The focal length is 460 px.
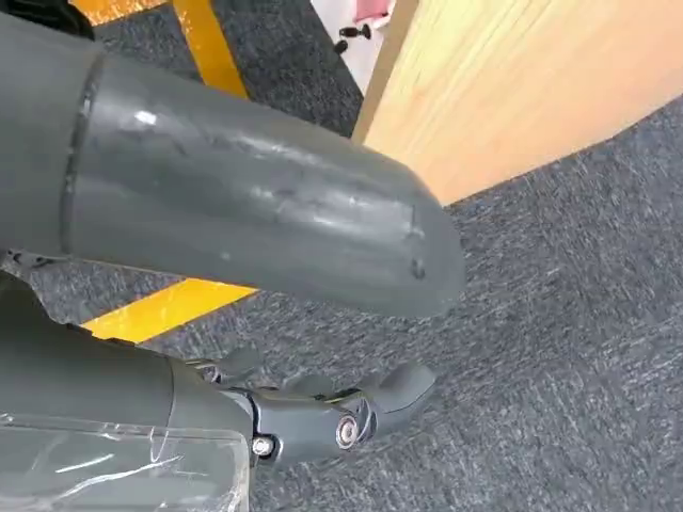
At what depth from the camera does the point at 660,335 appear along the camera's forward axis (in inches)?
29.96

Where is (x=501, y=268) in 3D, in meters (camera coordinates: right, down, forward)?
(0.252, 0.020, 0.748)

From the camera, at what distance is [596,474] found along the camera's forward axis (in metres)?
0.710

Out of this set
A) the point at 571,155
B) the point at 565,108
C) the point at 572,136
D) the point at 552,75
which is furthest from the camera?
the point at 571,155

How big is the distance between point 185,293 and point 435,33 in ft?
1.838

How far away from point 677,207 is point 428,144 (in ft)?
2.154

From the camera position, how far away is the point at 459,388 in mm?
708

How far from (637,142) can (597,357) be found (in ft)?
1.242

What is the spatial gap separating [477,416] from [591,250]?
1.081 ft

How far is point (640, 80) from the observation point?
477 millimetres

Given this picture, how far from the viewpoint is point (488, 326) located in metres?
0.729

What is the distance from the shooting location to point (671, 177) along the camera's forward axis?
81.5 centimetres

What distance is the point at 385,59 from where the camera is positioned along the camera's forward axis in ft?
0.747

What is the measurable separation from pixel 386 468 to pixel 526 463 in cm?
21.2

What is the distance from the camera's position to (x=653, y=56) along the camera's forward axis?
1.342 ft

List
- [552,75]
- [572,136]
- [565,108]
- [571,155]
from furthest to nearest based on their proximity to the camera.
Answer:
1. [571,155]
2. [572,136]
3. [565,108]
4. [552,75]

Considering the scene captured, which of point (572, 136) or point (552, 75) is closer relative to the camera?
point (552, 75)

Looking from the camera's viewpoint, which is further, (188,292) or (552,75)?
(188,292)

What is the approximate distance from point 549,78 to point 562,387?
54.2 centimetres

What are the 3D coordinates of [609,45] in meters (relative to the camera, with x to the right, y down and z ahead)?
(0.188, -0.148, 0.333)

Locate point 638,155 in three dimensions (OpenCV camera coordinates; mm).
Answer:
(506, -172, 814)

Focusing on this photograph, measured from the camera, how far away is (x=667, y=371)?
752 mm

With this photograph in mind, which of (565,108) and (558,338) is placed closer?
(565,108)
